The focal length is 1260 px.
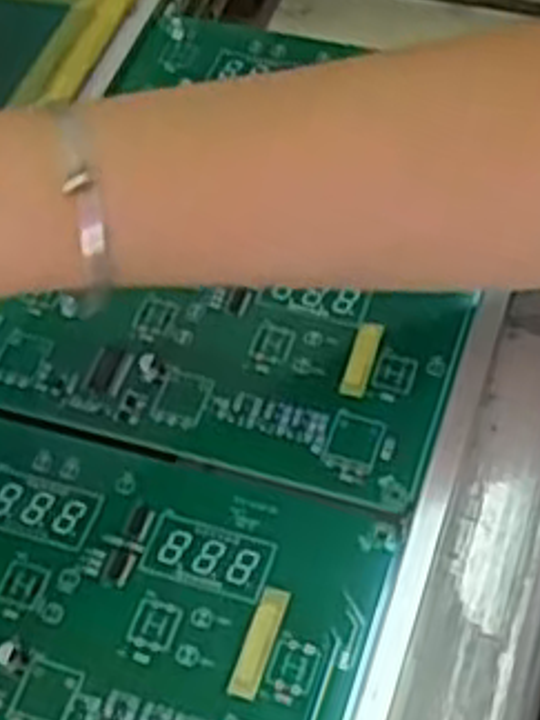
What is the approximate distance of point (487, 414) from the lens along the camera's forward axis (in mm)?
407

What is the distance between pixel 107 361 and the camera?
0.449 meters

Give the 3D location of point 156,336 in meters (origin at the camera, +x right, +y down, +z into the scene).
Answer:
(-0.040, -0.009, 0.453)

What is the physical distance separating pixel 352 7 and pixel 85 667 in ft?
1.465

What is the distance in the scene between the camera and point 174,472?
0.422 m

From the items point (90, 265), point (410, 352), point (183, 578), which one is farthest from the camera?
point (410, 352)

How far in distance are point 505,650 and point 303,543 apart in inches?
2.86

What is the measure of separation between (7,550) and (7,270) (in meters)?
0.115

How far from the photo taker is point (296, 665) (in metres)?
0.379

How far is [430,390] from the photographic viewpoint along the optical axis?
43.1 cm

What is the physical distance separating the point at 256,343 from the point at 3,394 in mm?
91

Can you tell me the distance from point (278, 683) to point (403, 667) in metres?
0.038

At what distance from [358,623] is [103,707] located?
3.09 inches

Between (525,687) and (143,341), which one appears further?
(143,341)

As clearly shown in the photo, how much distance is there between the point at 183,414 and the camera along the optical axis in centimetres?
43.3

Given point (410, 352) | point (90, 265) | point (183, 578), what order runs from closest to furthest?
point (90, 265) < point (183, 578) < point (410, 352)

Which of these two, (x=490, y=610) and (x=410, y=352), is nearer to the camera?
(x=490, y=610)

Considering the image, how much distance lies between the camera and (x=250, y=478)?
0.418 m

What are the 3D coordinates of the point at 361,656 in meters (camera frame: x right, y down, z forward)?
(0.027, 0.086, 0.376)

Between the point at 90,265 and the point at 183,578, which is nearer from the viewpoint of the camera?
the point at 90,265

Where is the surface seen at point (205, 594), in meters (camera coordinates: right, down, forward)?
(-0.020, 0.071, 0.395)

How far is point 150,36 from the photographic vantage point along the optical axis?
1.832ft

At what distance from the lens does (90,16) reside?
55.6cm
